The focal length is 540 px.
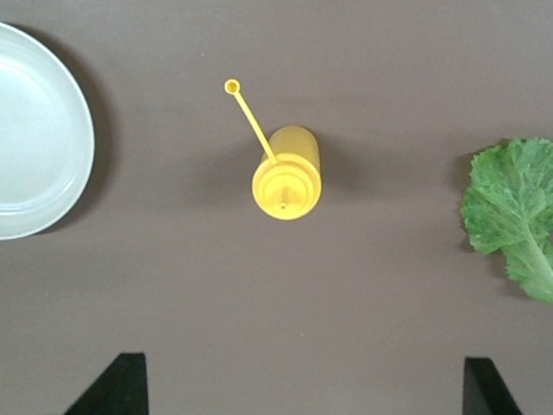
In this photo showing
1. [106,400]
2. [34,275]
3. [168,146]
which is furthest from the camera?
[34,275]

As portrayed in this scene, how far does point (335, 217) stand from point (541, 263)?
0.653ft

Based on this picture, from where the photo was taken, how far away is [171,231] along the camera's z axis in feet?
1.796

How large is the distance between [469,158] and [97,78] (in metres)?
0.354

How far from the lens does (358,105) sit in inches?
19.38

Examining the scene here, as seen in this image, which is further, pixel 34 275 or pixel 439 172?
pixel 34 275

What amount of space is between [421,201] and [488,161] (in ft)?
0.245

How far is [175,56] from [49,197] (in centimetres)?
18.0

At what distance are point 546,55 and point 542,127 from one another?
0.222 ft

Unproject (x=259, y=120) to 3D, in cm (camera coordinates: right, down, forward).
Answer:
(-1.5, -8.1, 50.6)

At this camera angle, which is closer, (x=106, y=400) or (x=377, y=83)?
(x=106, y=400)

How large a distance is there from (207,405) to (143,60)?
362mm

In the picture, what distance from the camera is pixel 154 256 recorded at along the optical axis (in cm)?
55.7

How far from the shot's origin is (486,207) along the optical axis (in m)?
0.500

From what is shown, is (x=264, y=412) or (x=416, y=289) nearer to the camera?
(x=416, y=289)

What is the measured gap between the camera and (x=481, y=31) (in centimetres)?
46.1

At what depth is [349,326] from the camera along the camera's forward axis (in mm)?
560

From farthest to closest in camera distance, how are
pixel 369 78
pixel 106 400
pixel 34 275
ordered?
pixel 34 275 > pixel 369 78 > pixel 106 400

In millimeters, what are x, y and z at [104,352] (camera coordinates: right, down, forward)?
(-176, 149, 594)

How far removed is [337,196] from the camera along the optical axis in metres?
0.520

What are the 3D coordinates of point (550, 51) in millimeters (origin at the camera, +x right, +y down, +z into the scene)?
(251, -143, 459)

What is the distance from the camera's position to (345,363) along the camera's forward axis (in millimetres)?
573

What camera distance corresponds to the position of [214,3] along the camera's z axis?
479 mm
